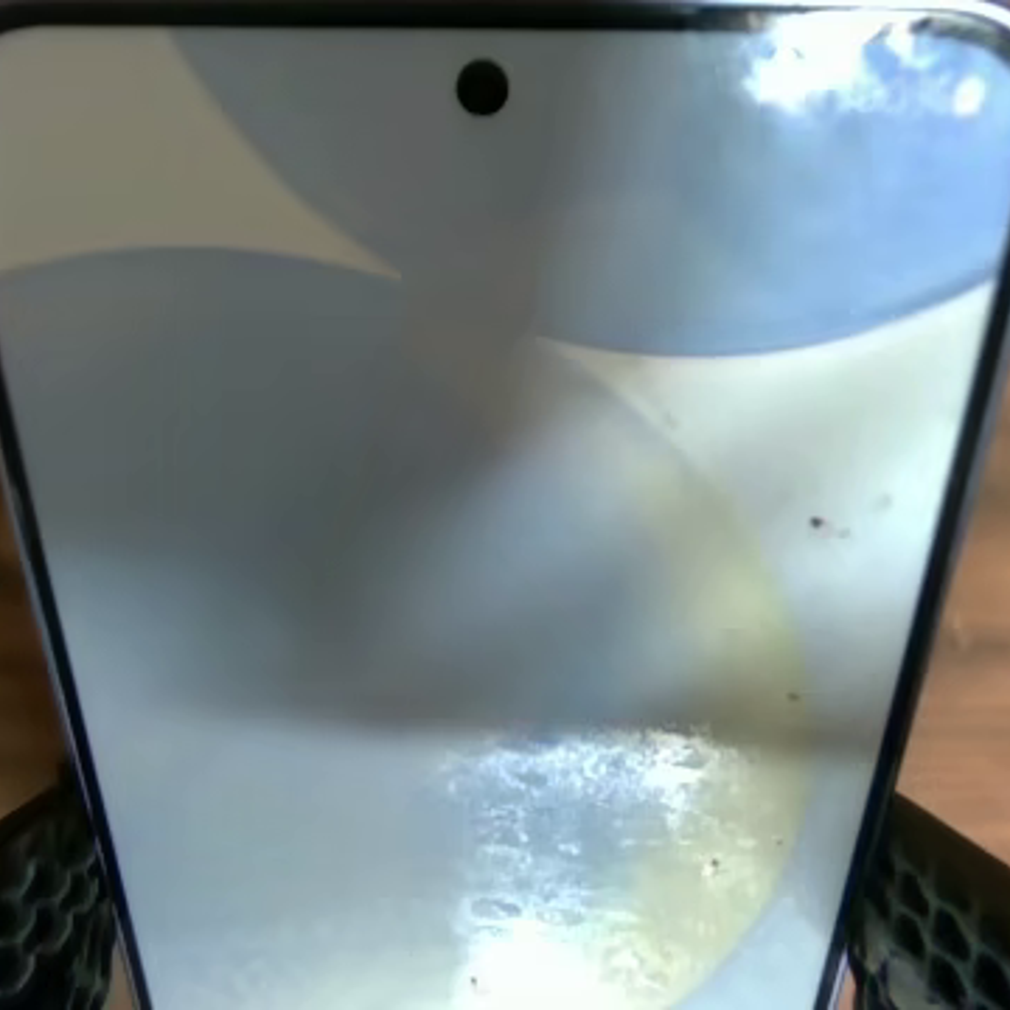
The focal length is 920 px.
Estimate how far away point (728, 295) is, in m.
0.07
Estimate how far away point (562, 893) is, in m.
0.09
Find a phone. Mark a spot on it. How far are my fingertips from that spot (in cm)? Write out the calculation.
Where the fingertips would meet: at (484, 830), depth ≈ 9.5 cm
Phone: at (495, 304), depth ≈ 6.9 cm
Forward = object depth - fingertip depth = 6.9 - 9.5 = -2.6 cm
Right of the fingertips ≈ 0.1 cm
Down from the fingertips ≈ -4.9 cm
Straight-line distance = sqrt(forward^2 + right^2 + down^2) = sqrt((-2.6)^2 + 0.1^2 + (-4.9)^2) = 5.5 cm
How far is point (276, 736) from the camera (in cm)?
8.5
